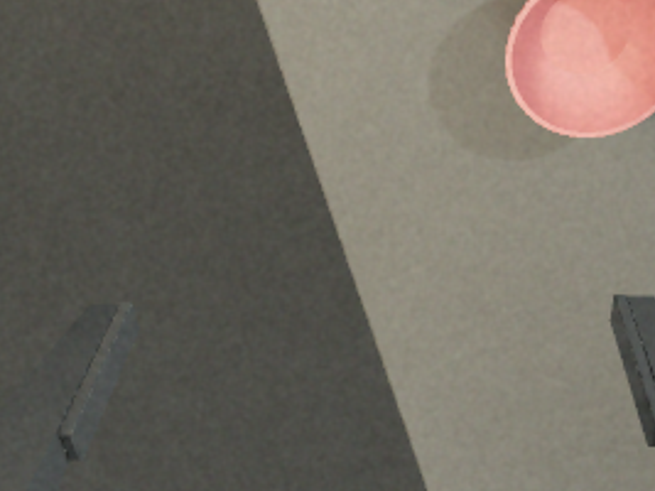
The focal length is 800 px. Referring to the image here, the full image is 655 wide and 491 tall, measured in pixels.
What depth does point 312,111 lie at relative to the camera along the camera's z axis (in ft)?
1.523

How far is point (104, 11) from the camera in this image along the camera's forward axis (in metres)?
1.441

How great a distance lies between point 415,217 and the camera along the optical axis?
1.646ft

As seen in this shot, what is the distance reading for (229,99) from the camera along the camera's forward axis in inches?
59.79

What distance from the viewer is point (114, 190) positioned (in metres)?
1.667

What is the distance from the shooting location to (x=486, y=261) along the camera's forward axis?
51.7 centimetres

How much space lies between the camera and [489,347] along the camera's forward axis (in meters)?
0.563

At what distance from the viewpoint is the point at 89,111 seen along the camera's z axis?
5.133 feet

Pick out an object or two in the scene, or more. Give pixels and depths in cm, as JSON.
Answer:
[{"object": "bowl", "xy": [597, 50], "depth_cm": 41.8}]
